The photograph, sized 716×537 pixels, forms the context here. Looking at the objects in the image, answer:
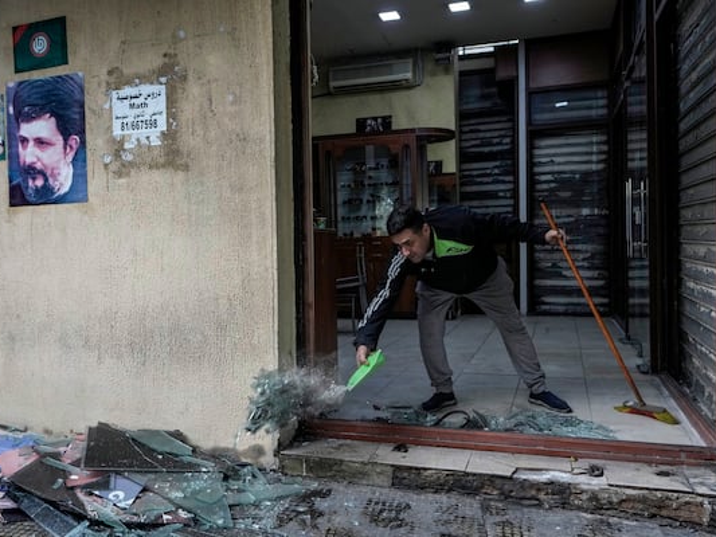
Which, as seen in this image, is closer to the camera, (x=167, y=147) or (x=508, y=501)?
(x=508, y=501)

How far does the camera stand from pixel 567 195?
8.99 m

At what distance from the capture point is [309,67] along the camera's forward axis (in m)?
3.51

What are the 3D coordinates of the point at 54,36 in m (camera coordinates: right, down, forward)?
(-1.87, -1.43, 3.67)

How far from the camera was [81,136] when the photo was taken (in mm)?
3644

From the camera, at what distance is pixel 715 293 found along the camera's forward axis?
3.22 meters

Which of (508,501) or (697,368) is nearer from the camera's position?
(508,501)

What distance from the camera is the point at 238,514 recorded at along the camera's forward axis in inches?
112

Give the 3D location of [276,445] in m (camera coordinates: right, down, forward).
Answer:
(-0.45, 0.96, 3.27)

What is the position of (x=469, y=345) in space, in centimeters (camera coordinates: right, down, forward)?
(120, 83, 654)

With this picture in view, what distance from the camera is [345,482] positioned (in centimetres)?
313

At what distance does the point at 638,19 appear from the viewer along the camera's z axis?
5.76 m

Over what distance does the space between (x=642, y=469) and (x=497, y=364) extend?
2.58 m

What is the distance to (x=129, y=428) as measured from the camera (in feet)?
11.7

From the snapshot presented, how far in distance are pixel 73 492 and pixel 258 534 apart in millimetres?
990

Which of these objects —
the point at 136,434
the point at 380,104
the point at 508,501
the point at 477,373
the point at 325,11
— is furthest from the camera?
the point at 380,104

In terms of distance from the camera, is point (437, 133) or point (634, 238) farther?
point (437, 133)

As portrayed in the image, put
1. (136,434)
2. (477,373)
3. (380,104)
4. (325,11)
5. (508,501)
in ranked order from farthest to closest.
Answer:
(380,104), (325,11), (477,373), (136,434), (508,501)

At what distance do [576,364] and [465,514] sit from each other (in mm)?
2992

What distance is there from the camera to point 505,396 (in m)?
4.27

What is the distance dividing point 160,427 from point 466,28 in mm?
7106

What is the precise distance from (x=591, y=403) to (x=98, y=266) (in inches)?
129

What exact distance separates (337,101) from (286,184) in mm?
6734
